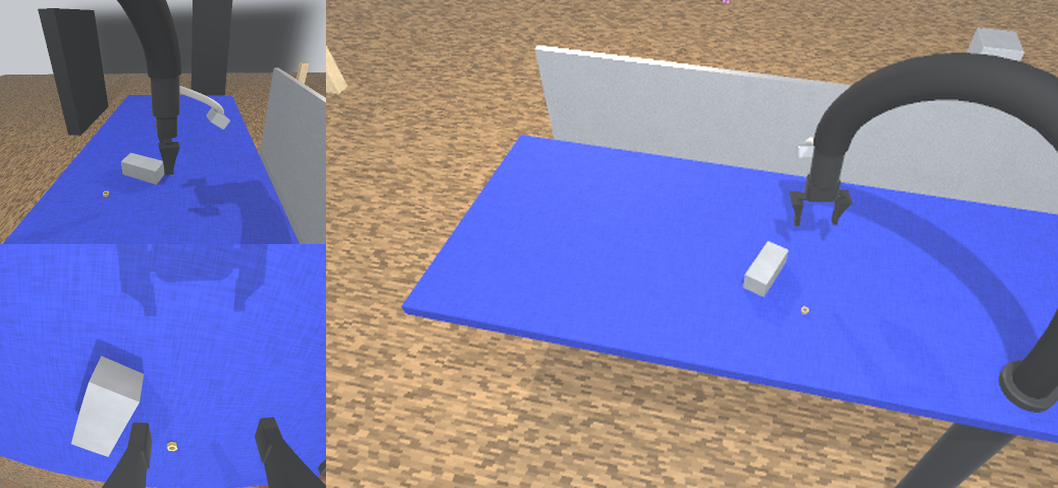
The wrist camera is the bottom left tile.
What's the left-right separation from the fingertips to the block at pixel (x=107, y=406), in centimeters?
Left 8.1 centimeters.

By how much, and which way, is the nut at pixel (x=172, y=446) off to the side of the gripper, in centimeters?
Left 3.0 centimeters.

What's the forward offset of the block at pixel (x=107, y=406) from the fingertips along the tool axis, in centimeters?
5.1 centimeters.

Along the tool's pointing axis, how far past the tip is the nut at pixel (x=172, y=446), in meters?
0.089 meters.

